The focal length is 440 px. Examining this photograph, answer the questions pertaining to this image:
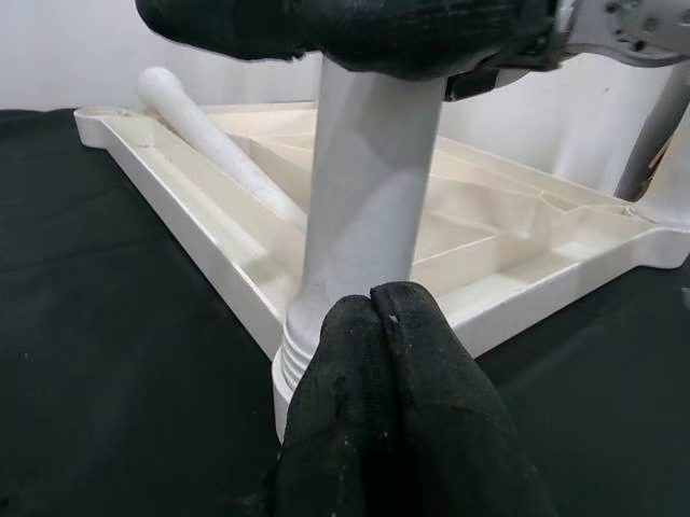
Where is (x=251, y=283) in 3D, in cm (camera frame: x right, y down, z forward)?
(-4.6, 1.1, 20.8)

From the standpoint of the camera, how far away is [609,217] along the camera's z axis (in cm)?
35.8

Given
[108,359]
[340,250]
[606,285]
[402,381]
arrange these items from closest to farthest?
[402,381]
[340,250]
[108,359]
[606,285]

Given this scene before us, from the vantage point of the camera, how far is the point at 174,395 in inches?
7.81

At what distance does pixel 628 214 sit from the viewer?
362 mm

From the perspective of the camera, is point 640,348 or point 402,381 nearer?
point 402,381

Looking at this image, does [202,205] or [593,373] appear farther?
[202,205]

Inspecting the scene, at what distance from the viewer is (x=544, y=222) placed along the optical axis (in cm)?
35.0

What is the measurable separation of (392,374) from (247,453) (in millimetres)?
132

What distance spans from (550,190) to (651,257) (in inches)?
3.87

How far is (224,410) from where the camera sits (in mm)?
193

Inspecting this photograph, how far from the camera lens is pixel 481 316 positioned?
21.2cm

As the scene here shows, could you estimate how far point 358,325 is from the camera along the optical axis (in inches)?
2.98

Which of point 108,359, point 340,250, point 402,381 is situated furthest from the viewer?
point 108,359

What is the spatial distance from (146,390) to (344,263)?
0.12 m

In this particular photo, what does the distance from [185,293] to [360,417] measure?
0.23 m

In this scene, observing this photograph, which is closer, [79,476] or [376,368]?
[376,368]

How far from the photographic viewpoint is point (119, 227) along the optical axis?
1.079 ft

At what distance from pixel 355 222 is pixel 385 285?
0.153 ft

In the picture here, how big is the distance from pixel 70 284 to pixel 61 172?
0.637 ft

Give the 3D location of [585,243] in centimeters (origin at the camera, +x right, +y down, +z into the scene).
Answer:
(19.3, -1.3, 36.0)

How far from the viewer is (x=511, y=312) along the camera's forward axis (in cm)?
23.3

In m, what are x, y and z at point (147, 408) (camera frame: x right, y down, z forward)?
(-0.088, 0.065, 0.192)
